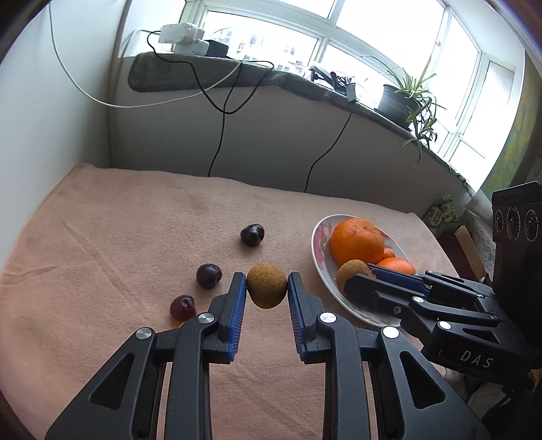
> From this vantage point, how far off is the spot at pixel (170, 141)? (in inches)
~15.5 in
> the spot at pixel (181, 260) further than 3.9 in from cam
yes
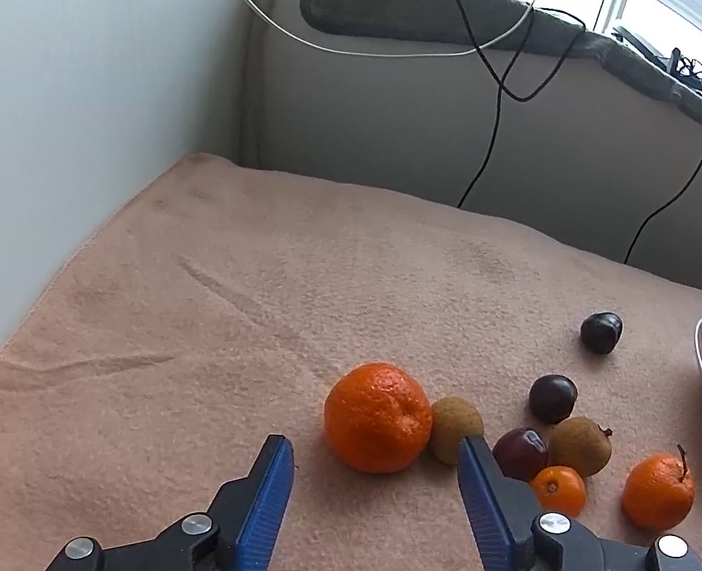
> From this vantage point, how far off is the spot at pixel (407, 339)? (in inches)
~8.1 in
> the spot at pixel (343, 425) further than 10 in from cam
no
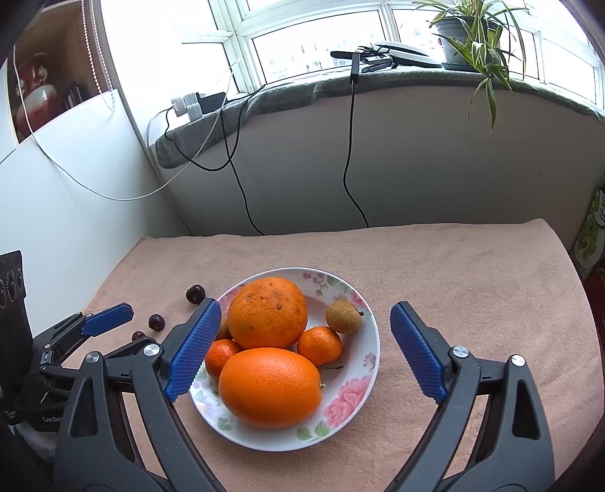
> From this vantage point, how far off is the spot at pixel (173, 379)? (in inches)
~2.4 in
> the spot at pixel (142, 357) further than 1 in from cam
yes
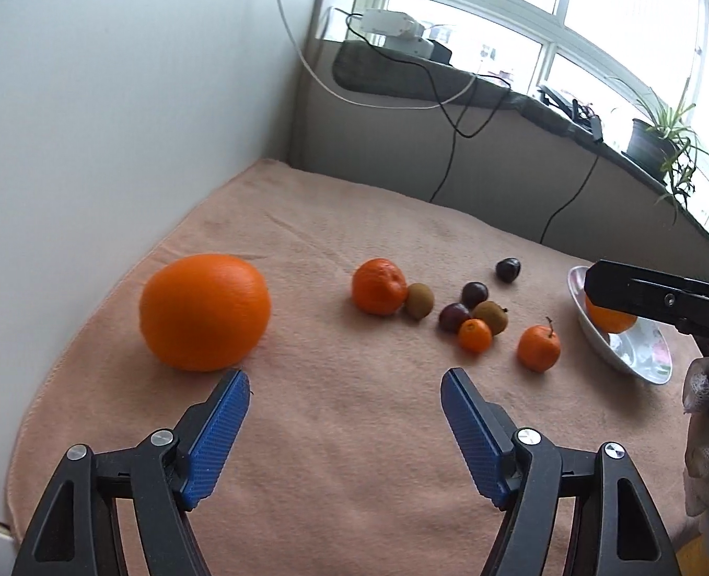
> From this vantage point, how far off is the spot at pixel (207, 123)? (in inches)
~9.6 in
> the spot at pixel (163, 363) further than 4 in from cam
yes
